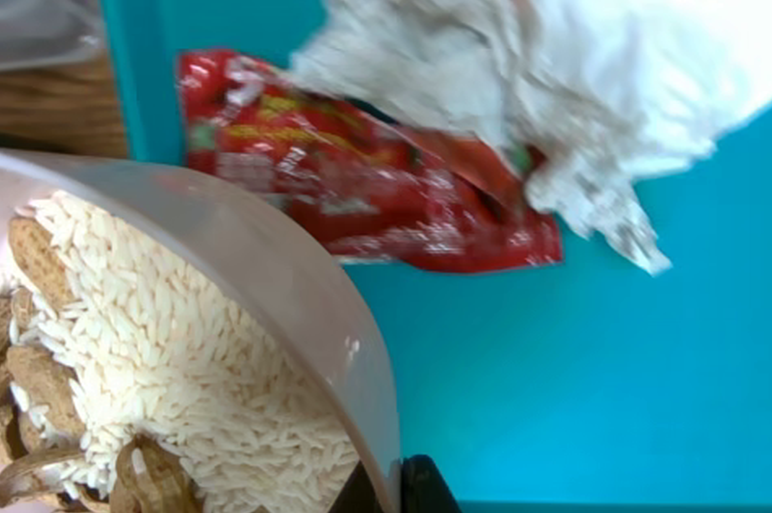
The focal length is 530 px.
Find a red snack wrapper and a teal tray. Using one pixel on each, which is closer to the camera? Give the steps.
Red snack wrapper: at (402, 193), depth ≈ 18.3 cm
Teal tray: at (633, 424), depth ≈ 22.6 cm
Depths: 18.3 < 22.6
Closer to the camera: red snack wrapper
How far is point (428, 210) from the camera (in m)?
0.184
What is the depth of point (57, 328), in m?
0.111
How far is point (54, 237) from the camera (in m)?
0.108
